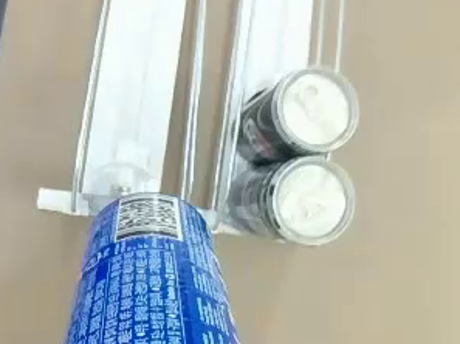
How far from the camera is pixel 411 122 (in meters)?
0.531

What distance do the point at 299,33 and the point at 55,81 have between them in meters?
0.223

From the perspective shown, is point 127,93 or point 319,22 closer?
point 127,93

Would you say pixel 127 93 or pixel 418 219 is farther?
pixel 418 219

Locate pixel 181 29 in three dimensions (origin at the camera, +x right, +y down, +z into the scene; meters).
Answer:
(-0.039, -0.126, 0.487)

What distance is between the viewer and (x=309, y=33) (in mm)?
510

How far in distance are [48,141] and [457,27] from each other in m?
0.424

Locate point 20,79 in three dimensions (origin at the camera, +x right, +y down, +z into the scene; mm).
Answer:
(-178, -83, 460)

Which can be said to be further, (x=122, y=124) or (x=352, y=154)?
(x=352, y=154)

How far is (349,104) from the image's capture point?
1.180 feet

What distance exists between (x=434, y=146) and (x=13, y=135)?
1.294 feet

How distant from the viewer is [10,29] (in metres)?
0.461

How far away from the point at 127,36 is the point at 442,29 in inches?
12.47

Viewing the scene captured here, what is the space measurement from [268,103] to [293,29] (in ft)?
0.556

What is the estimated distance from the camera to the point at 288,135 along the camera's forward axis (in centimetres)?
35.0

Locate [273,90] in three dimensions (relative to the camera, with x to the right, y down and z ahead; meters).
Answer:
(0.029, -0.054, 0.369)

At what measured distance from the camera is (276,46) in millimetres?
503

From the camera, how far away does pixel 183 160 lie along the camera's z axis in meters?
0.482

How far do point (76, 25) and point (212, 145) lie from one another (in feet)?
0.522

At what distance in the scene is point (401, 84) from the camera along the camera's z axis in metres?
0.531

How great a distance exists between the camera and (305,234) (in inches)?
13.66
